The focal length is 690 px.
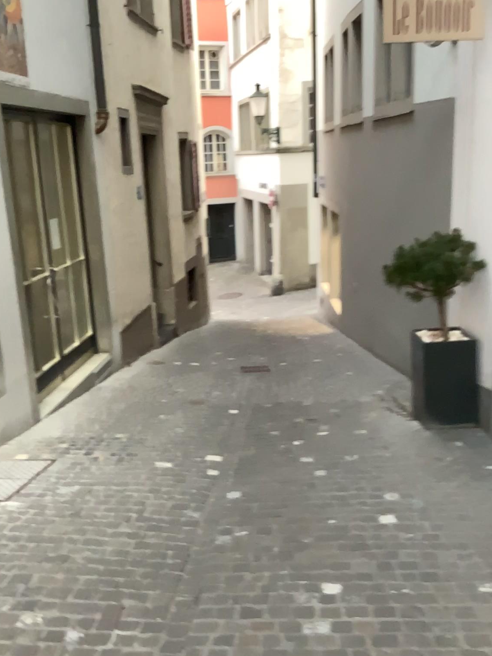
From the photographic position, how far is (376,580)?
2997 mm

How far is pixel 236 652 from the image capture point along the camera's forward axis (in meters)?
2.53

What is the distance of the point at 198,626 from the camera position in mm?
2718

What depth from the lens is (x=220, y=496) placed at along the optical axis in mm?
4101

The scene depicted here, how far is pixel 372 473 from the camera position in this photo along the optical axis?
4.38 m

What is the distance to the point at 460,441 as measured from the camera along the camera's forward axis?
4.95 metres

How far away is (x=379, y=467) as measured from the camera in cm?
450

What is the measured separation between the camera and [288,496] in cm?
406

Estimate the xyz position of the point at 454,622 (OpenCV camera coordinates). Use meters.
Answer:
(0.80, 1.13, 2.63)

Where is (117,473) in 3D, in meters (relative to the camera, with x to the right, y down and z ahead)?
(-0.84, 0.95, 4.49)

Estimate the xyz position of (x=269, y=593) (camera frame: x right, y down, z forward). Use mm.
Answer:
(100, 1141, 2943)

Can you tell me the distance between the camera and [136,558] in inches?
130
